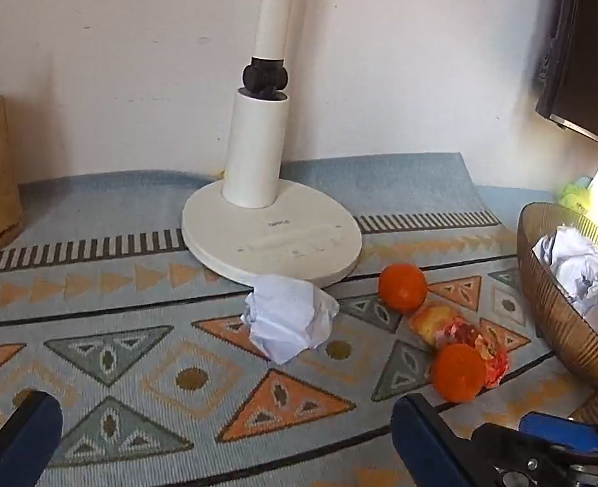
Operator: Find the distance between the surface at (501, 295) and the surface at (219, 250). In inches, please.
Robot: ~10.9 inches
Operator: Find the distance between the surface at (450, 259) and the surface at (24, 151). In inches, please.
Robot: ~17.2 inches
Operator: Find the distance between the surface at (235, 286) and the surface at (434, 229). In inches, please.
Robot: ~9.9 inches
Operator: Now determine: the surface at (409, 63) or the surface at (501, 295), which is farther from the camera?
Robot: the surface at (409, 63)
